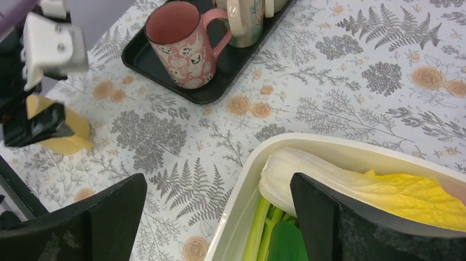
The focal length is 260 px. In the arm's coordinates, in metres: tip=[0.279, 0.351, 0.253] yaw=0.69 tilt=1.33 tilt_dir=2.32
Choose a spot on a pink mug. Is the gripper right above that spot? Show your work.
Pink mug: pixel (181, 50)
Spot straight below the gripper: (258, 230)
Gap right in the image ~ -0.085 m
Gap up in the image ~ 0.240 m
Image right, in the arm's axes = (cos(yaw), sin(yaw)) = (cos(0.69), sin(0.69)) = (0.771, 0.637)
Image up, in the arm's axes = (-sin(yaw), cos(yaw)) = (-0.637, 0.771)
Move = gap right * image right + gap up * image up = -0.085 * (0.771, 0.637) + 0.240 * (-0.637, 0.771) = (-0.218, 0.131) m
Goal = tip + move = (0.279, 0.351) + (-0.218, 0.131) = (0.061, 0.482) m
Length of the move = sqrt((-0.218)**2 + 0.131**2) = 0.254 m
Lined up (within 0.02 m)? 0.254 >= 0.02, so no
